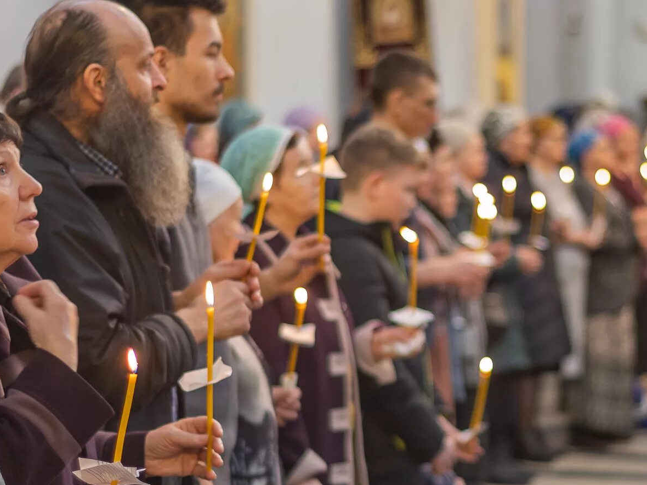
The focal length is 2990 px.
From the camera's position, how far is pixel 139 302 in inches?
265

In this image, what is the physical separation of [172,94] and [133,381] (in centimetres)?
339

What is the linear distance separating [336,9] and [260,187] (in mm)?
15209

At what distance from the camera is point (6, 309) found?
546cm

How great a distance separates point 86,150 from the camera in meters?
6.73

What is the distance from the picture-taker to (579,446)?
18893mm

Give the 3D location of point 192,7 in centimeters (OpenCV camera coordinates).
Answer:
(-35, -63, 806)

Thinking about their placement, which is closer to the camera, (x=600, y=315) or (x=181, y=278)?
(x=181, y=278)

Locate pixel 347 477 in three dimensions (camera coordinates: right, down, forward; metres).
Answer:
(0.07, 0.72, 9.12)

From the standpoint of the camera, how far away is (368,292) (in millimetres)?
10067

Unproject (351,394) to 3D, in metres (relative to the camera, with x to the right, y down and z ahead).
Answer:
(0.09, 0.48, 9.33)

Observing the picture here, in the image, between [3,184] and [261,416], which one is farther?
[261,416]

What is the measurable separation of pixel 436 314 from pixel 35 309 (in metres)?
8.31

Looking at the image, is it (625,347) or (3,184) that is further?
(625,347)

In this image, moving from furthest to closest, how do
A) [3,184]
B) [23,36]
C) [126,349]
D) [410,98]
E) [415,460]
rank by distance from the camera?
[23,36] → [410,98] → [415,460] → [126,349] → [3,184]

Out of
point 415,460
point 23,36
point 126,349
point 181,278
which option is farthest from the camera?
point 23,36

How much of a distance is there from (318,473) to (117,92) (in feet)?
7.68

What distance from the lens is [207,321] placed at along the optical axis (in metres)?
6.62

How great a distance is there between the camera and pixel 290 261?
795cm

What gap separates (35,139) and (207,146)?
7.31 m

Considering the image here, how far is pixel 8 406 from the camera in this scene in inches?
202

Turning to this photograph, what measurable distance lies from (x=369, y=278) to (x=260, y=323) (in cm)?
127

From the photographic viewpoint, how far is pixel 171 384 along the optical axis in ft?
21.8
